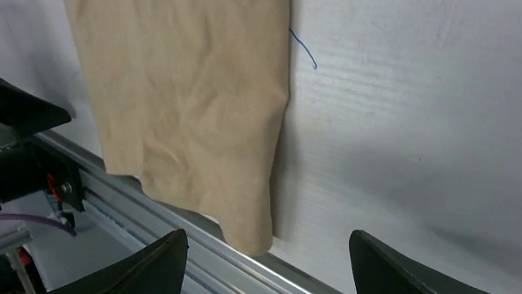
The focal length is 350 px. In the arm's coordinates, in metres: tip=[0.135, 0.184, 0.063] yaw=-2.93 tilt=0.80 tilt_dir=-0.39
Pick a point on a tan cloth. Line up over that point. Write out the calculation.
Tan cloth: at (183, 55)
Where the gripper would land: (332, 193)
Offset right in the picture ≈ -0.092 m
Offset up in the picture ≈ 0.066 m
Picture right, in the arm's axes = (cos(yaw), sin(yaw)) = (cos(-2.93), sin(-2.93)) = (-0.978, -0.210)
Picture up, in the arm's axes = (-sin(yaw), cos(yaw)) = (0.210, -0.978)
Move = offset right × picture right + offset up × picture up = -0.092 × (-0.978, -0.210) + 0.066 × (0.210, -0.978) = (0.104, -0.045) m
New position = tip + move = (0.135, 0.184) + (0.104, -0.045) = (0.239, 0.139) m
Distance to move = √(0.104² + (-0.045)²) = 0.113 m
Lined up already (within 0.02 m)? 0.113 ≥ 0.02, so no
